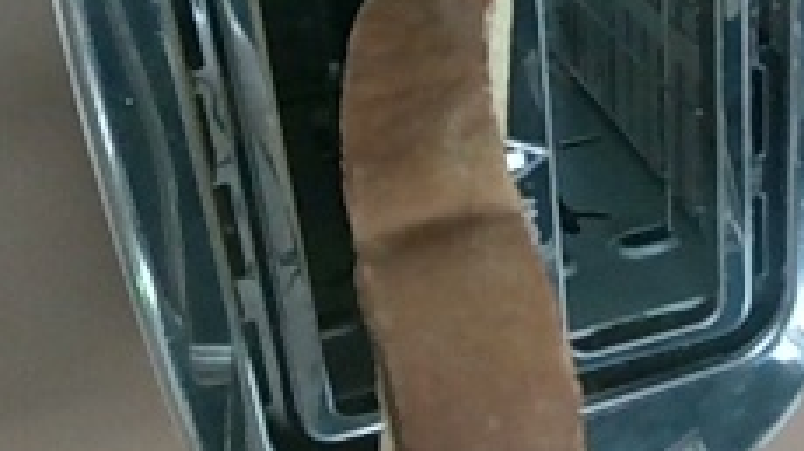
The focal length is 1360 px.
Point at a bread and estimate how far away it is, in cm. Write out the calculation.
Position in the image: (452, 284)
Opposite edges: (357, 265), (534, 240)
Span in the image = √((534 − 357)² + (265 − 240)²) = 179 px
Physical span ≈ 1.9 cm
Depth = focal length × physical span ÷ span in the image = 1360 × 1.9 ÷ 179 = 14.4 cm
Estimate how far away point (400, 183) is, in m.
0.150
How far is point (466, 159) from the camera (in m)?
0.152
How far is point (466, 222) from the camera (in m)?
0.145
